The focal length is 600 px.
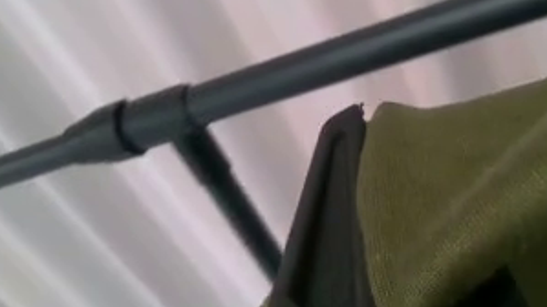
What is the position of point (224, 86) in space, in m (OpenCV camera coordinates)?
(-0.027, -0.038, 0.336)

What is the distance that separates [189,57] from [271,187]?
0.984 feet

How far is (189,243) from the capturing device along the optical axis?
4.605 feet

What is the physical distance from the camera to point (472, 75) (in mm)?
986

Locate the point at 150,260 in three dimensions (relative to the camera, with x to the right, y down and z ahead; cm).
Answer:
(-28.3, 24.9, 140.6)

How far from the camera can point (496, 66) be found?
984 mm

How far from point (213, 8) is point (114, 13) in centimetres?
17.0

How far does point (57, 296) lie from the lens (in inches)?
58.79

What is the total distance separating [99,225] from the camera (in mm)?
1327

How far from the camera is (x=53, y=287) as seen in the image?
4.829 ft

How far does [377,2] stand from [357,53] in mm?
678

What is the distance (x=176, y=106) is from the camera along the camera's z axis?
348 millimetres

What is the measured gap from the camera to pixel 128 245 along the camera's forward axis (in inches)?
53.95

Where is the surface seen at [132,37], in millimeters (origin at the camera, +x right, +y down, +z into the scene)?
(-243, -202, 1045)

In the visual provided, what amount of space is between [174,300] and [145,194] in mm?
309

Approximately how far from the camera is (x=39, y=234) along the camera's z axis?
135.4 centimetres
